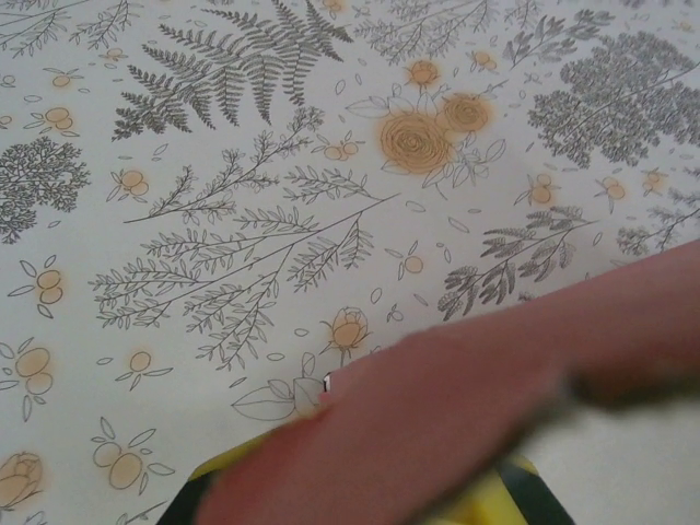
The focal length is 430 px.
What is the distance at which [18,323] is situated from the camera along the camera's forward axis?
18.2 cm

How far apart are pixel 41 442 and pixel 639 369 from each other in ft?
0.852

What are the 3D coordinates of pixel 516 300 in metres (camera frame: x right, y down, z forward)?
(0.081, 0.018, 0.212)

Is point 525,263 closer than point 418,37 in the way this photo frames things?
Yes

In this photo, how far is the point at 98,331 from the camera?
7.26 inches

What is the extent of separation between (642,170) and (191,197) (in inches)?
10.31

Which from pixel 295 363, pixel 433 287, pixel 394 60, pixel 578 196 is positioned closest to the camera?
pixel 295 363

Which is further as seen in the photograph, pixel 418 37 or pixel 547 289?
pixel 418 37

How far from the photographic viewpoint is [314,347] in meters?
0.192

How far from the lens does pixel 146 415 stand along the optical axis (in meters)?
0.173

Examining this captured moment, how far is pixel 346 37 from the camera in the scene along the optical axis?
275 mm

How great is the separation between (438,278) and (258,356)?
0.094 metres

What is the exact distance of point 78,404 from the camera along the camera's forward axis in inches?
6.78

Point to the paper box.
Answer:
(492, 372)

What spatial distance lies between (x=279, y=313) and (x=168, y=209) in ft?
0.256

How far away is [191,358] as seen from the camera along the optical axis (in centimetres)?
18.4

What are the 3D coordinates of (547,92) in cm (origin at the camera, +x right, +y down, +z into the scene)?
(12.6, -11.1, 27.5)

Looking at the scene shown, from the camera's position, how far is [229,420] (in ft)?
0.577
